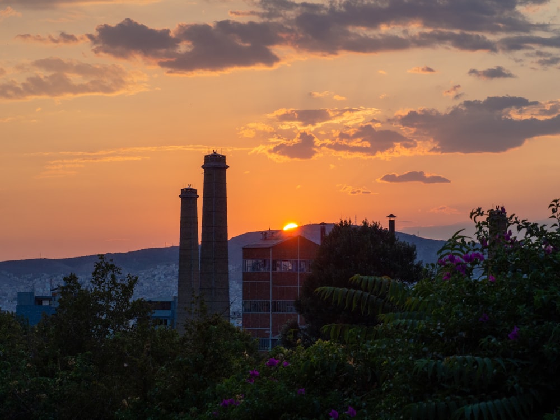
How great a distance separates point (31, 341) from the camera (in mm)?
24484

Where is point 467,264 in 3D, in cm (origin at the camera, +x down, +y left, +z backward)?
(72, -246, -1046)

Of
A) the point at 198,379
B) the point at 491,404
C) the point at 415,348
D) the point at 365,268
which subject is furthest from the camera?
the point at 365,268

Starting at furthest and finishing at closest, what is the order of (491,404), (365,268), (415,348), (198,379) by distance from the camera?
1. (365,268)
2. (198,379)
3. (415,348)
4. (491,404)

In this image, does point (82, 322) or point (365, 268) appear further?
point (365, 268)

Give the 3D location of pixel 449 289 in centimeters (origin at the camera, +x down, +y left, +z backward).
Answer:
(101, -215, -1010)

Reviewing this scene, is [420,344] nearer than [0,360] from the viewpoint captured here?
Yes

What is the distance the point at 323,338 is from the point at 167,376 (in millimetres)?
30540

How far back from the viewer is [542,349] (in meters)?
8.55

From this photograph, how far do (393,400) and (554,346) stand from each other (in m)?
1.96

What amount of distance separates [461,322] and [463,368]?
1.06 m

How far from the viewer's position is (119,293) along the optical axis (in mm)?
22953

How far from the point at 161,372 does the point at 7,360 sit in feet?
25.1

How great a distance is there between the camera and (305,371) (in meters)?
11.7

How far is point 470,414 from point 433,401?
0.58m

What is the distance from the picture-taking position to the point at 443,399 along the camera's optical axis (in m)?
8.76

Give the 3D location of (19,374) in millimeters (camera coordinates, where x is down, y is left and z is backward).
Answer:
(3665, 5781, -17719)

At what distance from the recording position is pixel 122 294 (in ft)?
75.2

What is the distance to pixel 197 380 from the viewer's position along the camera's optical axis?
48.7 feet

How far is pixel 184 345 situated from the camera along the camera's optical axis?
17.6 m

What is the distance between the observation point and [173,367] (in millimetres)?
15258

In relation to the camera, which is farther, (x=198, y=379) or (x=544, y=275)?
(x=198, y=379)

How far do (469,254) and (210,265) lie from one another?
221 ft
